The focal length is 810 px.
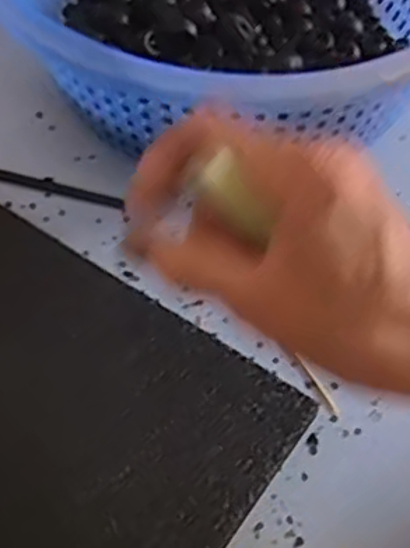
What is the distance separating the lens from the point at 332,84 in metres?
0.332

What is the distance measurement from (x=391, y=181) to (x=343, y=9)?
12.9 cm

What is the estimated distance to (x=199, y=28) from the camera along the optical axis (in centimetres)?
43.4

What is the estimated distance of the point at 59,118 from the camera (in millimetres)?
464

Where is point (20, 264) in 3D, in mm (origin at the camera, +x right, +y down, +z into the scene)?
(-89, -5, 393)

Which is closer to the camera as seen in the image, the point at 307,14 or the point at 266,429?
the point at 266,429

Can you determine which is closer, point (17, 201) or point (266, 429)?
point (266, 429)

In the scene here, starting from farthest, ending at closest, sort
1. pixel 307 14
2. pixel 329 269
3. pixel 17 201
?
pixel 307 14
pixel 17 201
pixel 329 269

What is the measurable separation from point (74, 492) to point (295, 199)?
0.497ft

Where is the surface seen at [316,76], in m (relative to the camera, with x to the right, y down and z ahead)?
(0.046, -0.082, 0.332)

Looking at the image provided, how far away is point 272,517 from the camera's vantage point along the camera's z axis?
1.085 feet

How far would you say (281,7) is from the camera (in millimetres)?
474

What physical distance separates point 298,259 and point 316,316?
0.018 m

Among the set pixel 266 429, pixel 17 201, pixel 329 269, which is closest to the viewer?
pixel 329 269

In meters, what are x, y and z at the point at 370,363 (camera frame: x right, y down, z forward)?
(0.051, 0.027, 0.248)

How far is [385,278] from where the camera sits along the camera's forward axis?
0.246m

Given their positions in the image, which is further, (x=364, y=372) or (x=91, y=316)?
(x=91, y=316)

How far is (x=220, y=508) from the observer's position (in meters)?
0.321

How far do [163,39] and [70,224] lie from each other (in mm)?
111

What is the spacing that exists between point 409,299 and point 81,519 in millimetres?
156

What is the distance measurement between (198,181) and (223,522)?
5.42 inches

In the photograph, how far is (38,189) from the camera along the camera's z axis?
430mm

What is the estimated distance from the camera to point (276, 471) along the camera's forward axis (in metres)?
0.333
